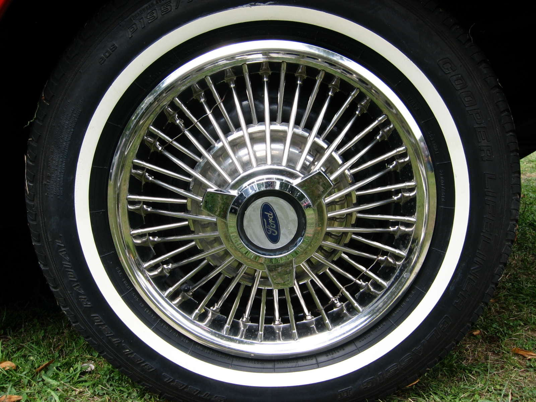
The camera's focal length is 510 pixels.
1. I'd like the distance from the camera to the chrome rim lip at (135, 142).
62.3cm
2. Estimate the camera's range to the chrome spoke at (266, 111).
62.3cm
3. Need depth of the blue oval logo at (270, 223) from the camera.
62.7cm
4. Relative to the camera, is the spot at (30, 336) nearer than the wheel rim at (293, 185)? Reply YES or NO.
NO
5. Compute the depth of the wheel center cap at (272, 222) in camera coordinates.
62.7cm
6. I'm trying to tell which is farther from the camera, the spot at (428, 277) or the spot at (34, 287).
The spot at (34, 287)
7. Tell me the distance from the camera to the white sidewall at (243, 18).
58.6cm
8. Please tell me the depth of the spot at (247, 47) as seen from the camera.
59.5cm
